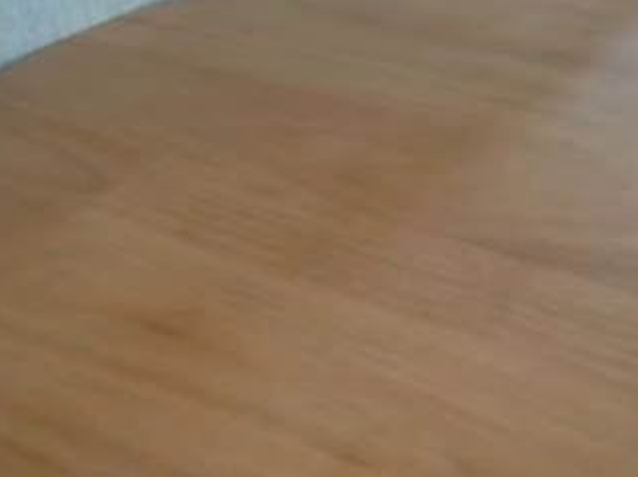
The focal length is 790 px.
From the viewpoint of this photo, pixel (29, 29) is 16.5 in away.
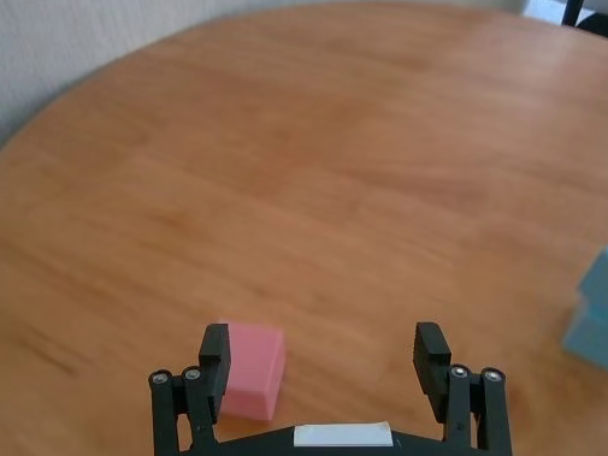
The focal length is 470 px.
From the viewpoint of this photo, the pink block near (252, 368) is 7.8 in away.
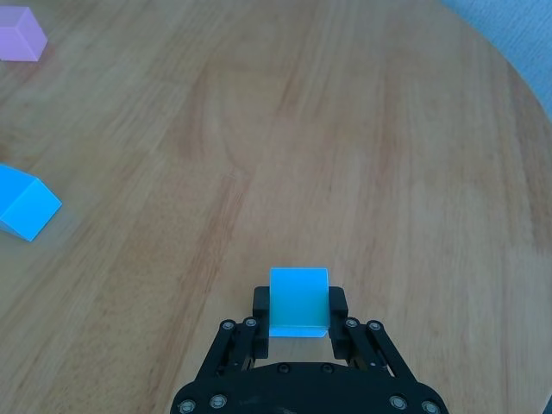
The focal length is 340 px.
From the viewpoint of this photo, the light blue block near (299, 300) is 6.6 in away.
